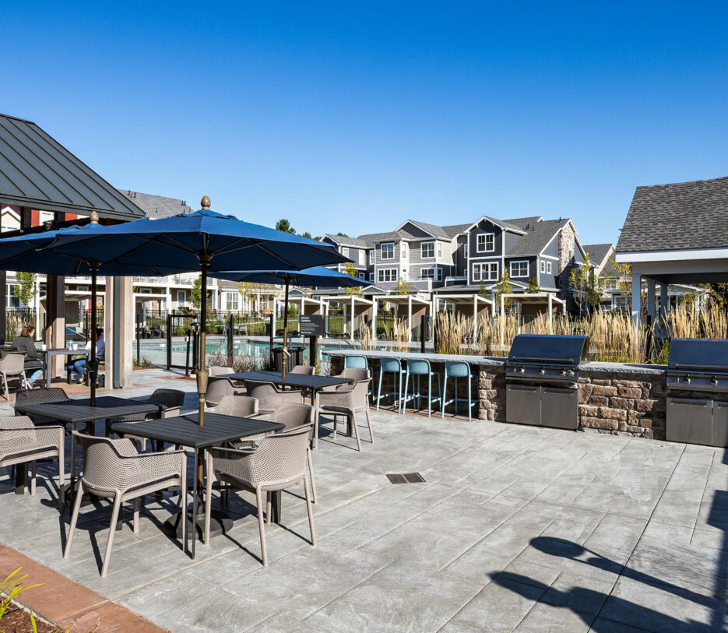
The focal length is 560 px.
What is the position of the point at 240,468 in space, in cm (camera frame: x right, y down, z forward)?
(-78, 95, 352)

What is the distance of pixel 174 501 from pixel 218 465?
119 centimetres

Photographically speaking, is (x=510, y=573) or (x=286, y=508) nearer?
(x=510, y=573)

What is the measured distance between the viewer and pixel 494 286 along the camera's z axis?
127ft

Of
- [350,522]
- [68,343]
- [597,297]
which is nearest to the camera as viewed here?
[350,522]

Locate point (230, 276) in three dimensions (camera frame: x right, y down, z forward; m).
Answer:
(-1.89, -0.57, 7.95)

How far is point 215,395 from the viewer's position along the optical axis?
641 cm

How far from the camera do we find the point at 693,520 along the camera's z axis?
423cm

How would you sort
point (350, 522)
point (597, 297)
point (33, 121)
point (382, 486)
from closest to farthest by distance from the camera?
point (350, 522)
point (382, 486)
point (33, 121)
point (597, 297)

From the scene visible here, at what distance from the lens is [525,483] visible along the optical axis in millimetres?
5180

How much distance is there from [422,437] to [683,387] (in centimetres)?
314

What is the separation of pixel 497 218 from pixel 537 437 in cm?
3632

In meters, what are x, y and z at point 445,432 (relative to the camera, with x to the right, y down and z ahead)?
(1.08, 1.53, 7.39)

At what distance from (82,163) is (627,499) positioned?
10.1 meters

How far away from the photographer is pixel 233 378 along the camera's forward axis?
709 centimetres

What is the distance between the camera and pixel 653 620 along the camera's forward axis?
279 cm

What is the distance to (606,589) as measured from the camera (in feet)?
10.2

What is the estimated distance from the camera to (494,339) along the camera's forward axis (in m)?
9.84

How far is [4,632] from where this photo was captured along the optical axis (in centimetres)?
249

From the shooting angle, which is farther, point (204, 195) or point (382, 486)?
point (382, 486)

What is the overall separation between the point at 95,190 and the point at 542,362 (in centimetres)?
755

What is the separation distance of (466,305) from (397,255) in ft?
49.4

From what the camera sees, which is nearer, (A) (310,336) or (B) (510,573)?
(B) (510,573)
